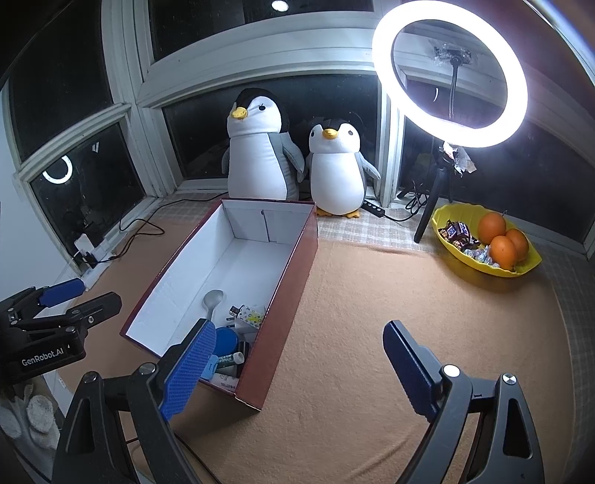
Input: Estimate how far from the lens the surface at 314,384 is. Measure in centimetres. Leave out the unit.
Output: 26.7
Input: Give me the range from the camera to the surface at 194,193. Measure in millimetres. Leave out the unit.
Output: 682
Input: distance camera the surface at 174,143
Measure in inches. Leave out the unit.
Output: 24.4
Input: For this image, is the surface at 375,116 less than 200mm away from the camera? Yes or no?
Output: No
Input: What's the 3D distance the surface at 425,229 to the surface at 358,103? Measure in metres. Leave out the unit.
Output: 0.322
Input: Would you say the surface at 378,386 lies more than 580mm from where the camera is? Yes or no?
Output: No
